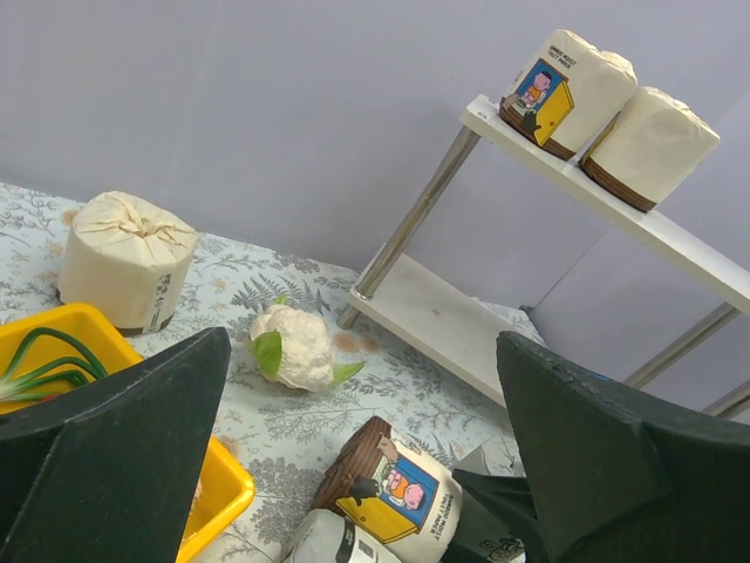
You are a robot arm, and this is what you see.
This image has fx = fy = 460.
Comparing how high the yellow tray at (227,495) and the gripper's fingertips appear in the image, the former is lower.
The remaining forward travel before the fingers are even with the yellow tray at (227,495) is 2.7 centimeters.
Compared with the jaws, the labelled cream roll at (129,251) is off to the left.
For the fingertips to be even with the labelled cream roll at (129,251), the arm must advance 22.0 centimeters.
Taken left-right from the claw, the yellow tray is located 11.4 centimeters to the left.
